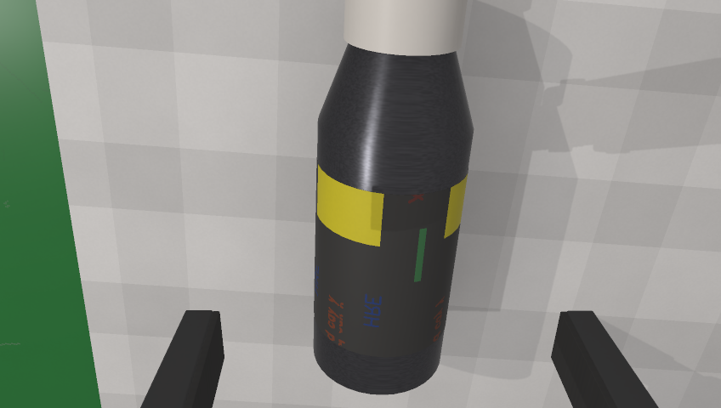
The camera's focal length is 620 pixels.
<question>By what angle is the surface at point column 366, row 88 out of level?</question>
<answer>37 degrees</answer>
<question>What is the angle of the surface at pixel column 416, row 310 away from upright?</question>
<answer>65 degrees</answer>
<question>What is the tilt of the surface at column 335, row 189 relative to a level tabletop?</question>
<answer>47 degrees</answer>
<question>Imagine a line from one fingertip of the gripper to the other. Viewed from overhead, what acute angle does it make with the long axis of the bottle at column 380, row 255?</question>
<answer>88 degrees</answer>
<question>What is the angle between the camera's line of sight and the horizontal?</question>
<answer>62 degrees</answer>
